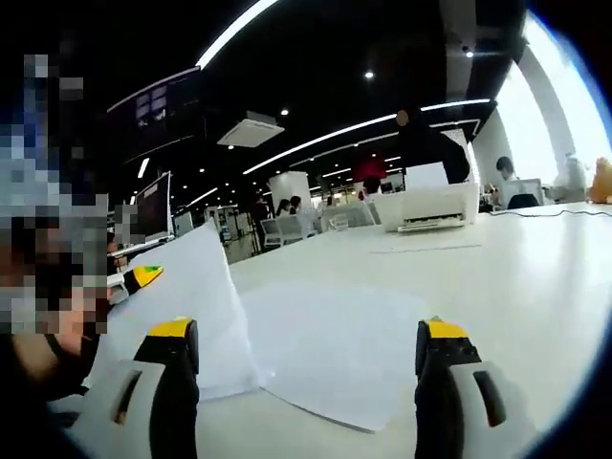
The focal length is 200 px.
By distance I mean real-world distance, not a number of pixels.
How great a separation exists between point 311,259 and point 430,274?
344mm

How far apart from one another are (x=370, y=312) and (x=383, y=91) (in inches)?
147.50

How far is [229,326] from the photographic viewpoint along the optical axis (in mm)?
172

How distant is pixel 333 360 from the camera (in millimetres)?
147

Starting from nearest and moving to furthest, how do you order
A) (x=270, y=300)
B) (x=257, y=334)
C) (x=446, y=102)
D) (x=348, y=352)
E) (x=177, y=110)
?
(x=348, y=352) → (x=257, y=334) → (x=270, y=300) → (x=177, y=110) → (x=446, y=102)

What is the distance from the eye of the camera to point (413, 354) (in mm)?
126

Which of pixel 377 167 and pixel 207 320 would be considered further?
pixel 377 167

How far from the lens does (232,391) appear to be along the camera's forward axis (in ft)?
0.378

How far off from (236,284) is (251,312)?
0.180 m

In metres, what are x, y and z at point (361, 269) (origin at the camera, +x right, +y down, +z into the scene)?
(0.110, 0.073, 0.386)

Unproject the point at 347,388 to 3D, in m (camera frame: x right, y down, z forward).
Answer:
(0.029, 0.112, 0.110)

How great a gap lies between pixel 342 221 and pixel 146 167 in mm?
4418

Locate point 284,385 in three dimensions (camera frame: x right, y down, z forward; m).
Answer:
(-0.017, 0.120, 0.123)

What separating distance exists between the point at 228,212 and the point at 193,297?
16.799 feet

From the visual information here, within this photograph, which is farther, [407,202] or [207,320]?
[407,202]

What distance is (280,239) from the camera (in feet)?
11.398

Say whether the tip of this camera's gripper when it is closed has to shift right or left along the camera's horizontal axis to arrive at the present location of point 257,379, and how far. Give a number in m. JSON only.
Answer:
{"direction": "left", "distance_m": 0.052}

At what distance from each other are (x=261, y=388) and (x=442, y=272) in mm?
298

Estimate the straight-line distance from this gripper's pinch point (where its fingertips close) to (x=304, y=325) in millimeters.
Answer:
105

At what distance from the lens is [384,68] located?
202.0 cm

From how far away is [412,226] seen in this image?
640 mm

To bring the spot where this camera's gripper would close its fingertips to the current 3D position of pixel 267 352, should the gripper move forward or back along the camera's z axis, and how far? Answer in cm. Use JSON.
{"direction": "forward", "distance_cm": 4.5}

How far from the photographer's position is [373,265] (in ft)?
1.286

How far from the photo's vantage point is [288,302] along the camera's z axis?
29.4cm

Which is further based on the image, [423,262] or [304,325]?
[423,262]

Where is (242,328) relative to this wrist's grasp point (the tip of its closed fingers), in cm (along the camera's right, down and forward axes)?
(-7.4, 3.9, 4.7)

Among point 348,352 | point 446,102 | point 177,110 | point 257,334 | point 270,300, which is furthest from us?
point 446,102
